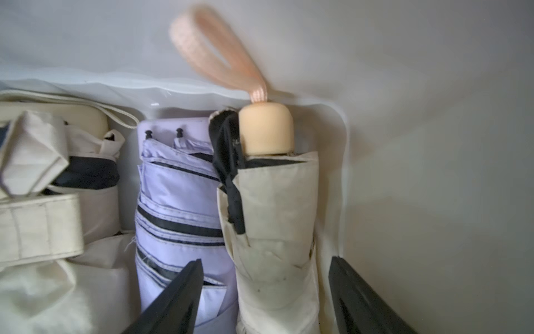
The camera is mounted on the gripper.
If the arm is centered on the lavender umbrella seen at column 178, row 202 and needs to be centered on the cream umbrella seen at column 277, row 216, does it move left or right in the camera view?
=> Right.
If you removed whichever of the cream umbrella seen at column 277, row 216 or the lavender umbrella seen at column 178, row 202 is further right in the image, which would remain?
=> The lavender umbrella.
